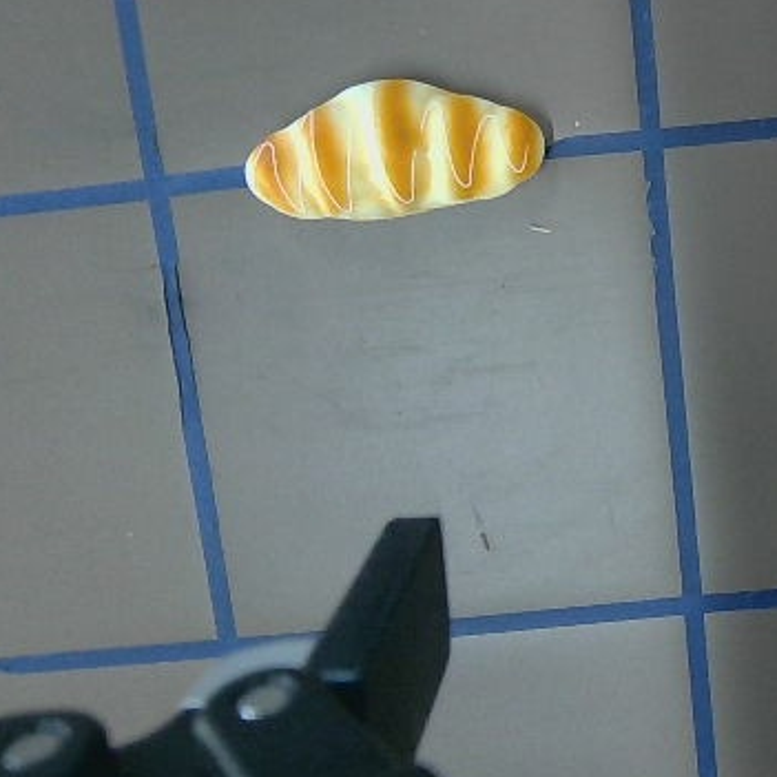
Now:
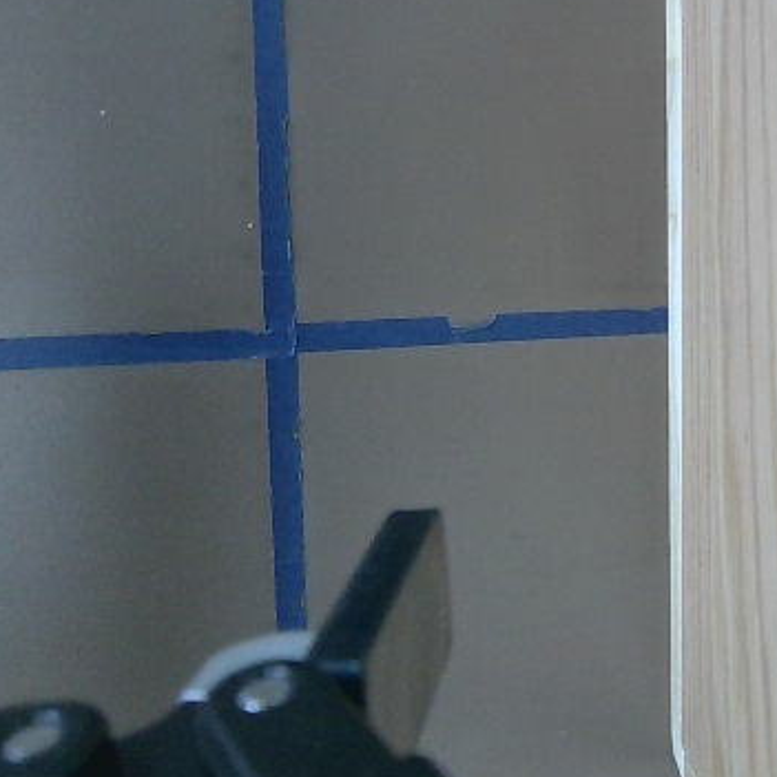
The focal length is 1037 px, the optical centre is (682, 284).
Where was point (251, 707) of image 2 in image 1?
on the gripper
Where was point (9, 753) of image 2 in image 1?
on the gripper
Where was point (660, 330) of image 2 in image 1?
out of view
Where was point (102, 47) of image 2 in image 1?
out of view
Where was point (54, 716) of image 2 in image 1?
on the gripper
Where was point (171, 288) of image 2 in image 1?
out of view
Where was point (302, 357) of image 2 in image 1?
out of view
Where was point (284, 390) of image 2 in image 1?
out of view
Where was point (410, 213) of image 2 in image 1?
out of view
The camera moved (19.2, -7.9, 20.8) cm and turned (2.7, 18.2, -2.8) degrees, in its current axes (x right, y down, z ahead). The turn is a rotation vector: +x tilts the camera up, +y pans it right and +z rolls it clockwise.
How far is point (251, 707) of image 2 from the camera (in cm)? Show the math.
Same point in image 1: it moves with the camera, so can't triangulate
Depth by eye ≈ 9.6 cm
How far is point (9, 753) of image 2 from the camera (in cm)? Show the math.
Same point in image 1: it moves with the camera, so can't triangulate
Depth by eye ≈ 9.0 cm
